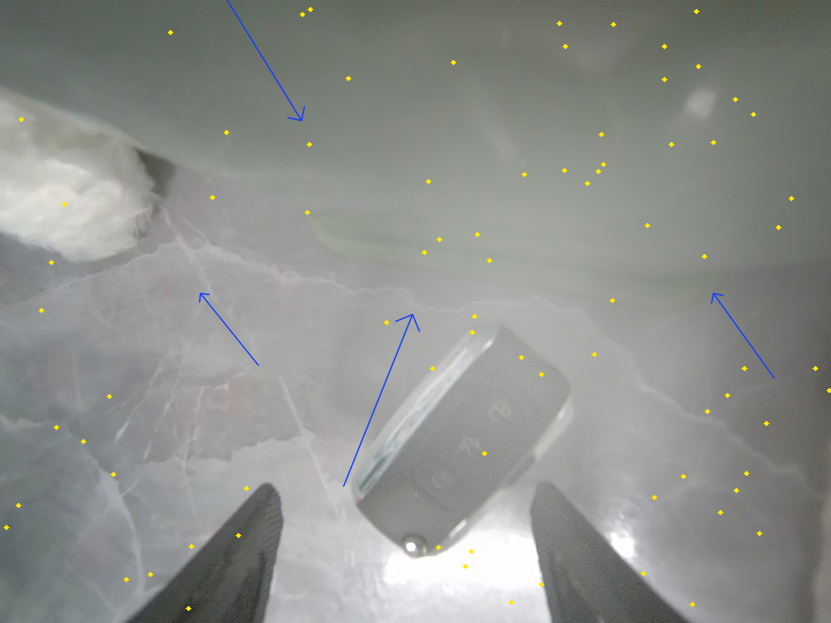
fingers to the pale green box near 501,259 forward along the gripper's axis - 0.033 meters
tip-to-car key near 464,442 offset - Right: 0.017 meters; up: 0.019 meters; forward: 0.002 meters
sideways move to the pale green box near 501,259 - Right: 0.030 meters
